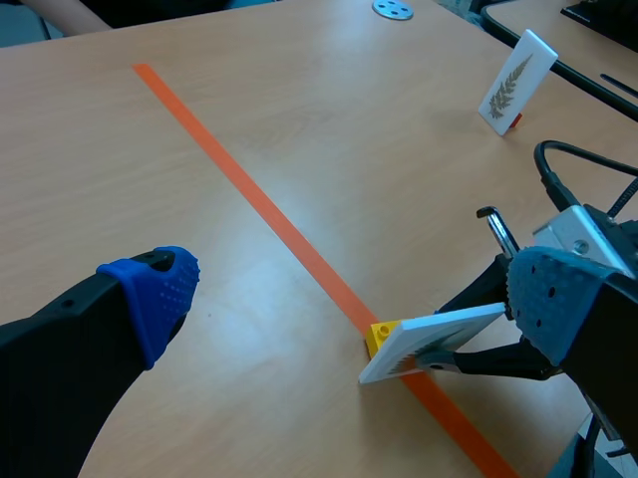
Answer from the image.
- Compute the depth of the point at <272, 172> in camera coordinates. Give it in meters. Use a full sentence.
- The point at <272, 172> has a depth from the camera of 0.400 m.
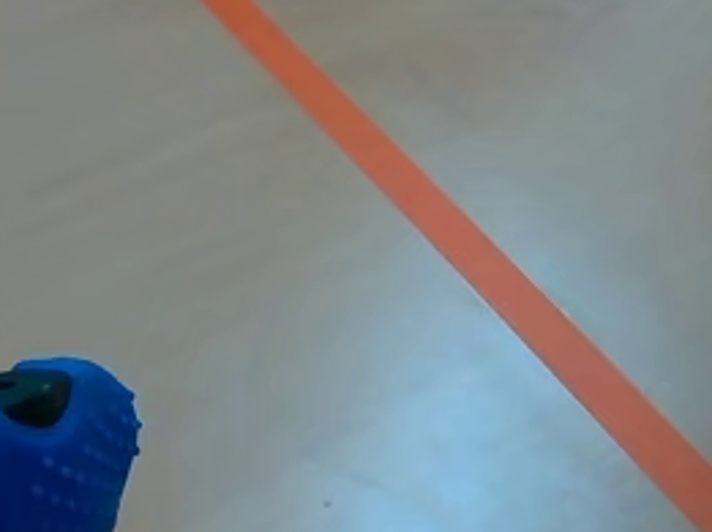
- Compute the depth of the point at <118, 135> in camera coordinates. Give it in meters. Use a full sentence.
- The point at <118, 135> has a depth from the camera of 0.447 m.
